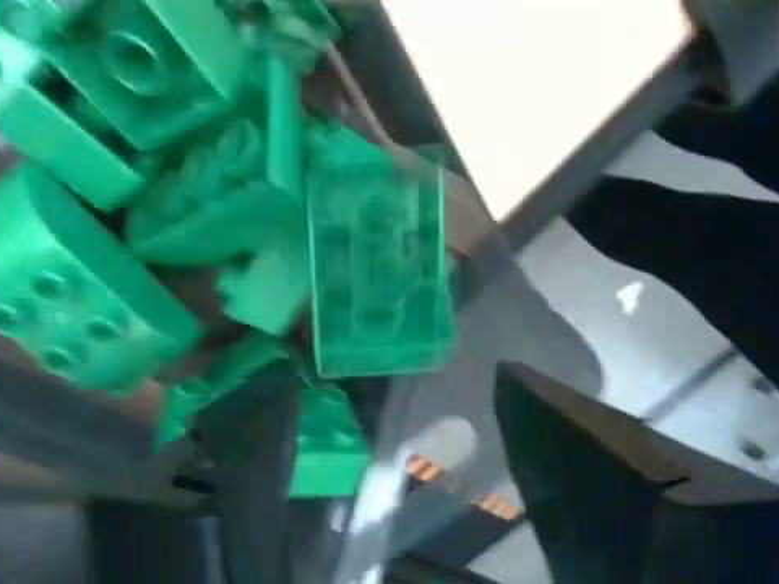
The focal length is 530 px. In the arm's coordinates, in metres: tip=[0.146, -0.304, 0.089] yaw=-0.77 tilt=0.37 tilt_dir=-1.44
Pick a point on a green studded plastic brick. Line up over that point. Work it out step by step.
Green studded plastic brick: at (21, 237)
Where the gripper would land: (345, 301)
Gap right in the picture ≈ -0.072 m
Gap up in the picture ≈ 0.025 m
Picture right, in the arm's axes = (cos(yaw), sin(yaw)) = (cos(-0.77), sin(-0.77)) = (0.718, -0.696)
Picture up, in the arm's axes = (-sin(yaw), cos(yaw)) = (0.696, 0.718)
Move = gap right × picture right + gap up × picture up = -0.072 × (0.718, -0.696) + 0.025 × (0.696, 0.718) = (-0.034, 0.068) m
Goal = tip + move = (0.146, -0.304) + (-0.034, 0.068) = (0.112, -0.236) m
Distance to move = √((-0.034)² + 0.068²) = 0.076 m
Already lined up (within 0.02 m)? 0.076 ≥ 0.02, so no
